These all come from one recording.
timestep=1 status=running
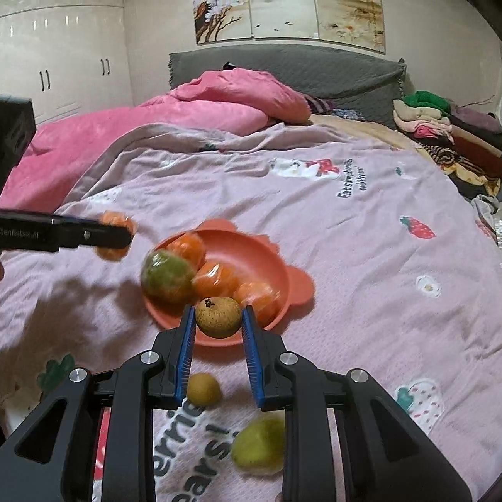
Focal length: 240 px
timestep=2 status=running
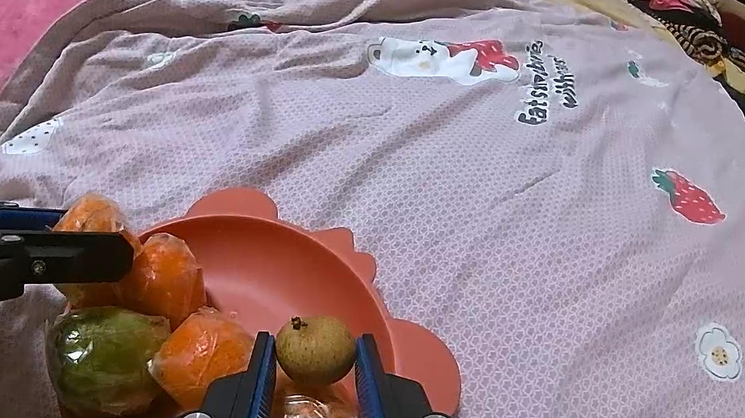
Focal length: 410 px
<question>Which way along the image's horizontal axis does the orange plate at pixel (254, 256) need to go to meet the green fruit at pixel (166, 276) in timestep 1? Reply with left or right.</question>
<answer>left</answer>
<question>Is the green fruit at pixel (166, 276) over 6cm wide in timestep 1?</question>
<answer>nope</answer>
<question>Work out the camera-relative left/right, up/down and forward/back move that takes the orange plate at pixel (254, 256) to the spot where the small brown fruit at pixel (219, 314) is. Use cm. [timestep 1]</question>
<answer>left: 3.7; down: 2.6; back: 13.7</answer>
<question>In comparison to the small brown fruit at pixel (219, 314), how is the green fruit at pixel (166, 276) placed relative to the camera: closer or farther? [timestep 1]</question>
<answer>farther</answer>
